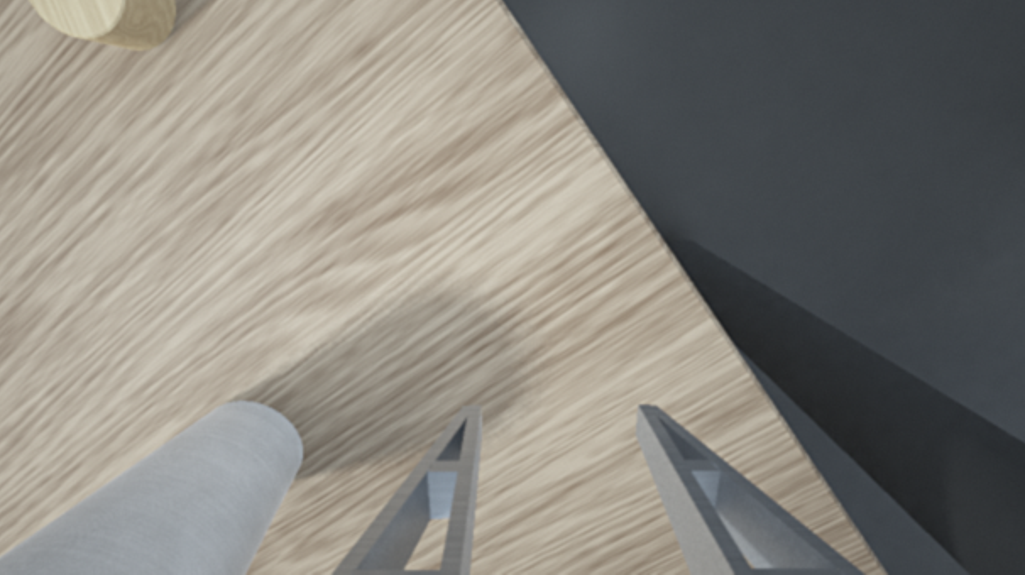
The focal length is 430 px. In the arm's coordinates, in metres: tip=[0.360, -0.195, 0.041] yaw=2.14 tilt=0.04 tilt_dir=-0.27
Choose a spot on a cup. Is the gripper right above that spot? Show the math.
Cup: at (176, 504)
Where the gripper would land: (540, 273)
Gap right in the image ~ -0.127 m
Gap up in the image ~ -0.063 m
Image right, in the arm's axes = (cos(yaw), sin(yaw)) = (cos(2.14), sin(2.14)) = (-0.539, 0.842)
Image up, in the arm's axes = (-sin(yaw), cos(yaw)) = (-0.842, -0.539)
Move = gap right * image right + gap up * image up = -0.127 * (-0.539, 0.842) + (-0.063) * (-0.842, -0.539) = (0.121, -0.073) m
Goal = tip + move = (0.360, -0.195) + (0.121, -0.073) = (0.481, -0.268) m
Length of the move = sqrt(0.121**2 + (-0.073)**2) = 0.141 m
Lined up (within 0.02 m)? 0.141 >= 0.02, so no
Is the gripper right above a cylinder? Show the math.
Cylinder: at (104, 2)
Where the gripper would land: (540, 273)
Gap right in the image ~ -0.144 m
Gap up in the image ~ 0.099 m
Image right, in the arm's axes = (cos(yaw), sin(yaw)) = (cos(2.14), sin(2.14)) = (-0.539, 0.842)
Image up, in the arm's axes = (-sin(yaw), cos(yaw)) = (-0.842, -0.539)
Move = gap right * image right + gap up * image up = -0.144 * (-0.539, 0.842) + 0.099 * (-0.842, -0.539) = (-0.006, -0.175) m
Goal = tip + move = (0.360, -0.195) + (-0.006, -0.175) = (0.354, -0.370) m
Length of the move = sqrt((-0.006)**2 + (-0.175)**2) = 0.175 m
Lined up (within 0.02 m)? 0.175 >= 0.02, so no
